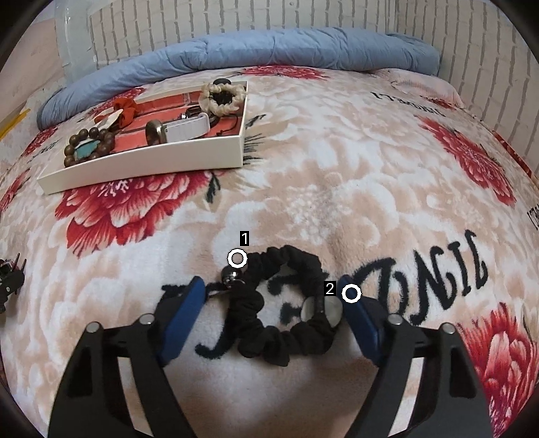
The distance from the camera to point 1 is 0.132 m.
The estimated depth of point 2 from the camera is 0.093 m.
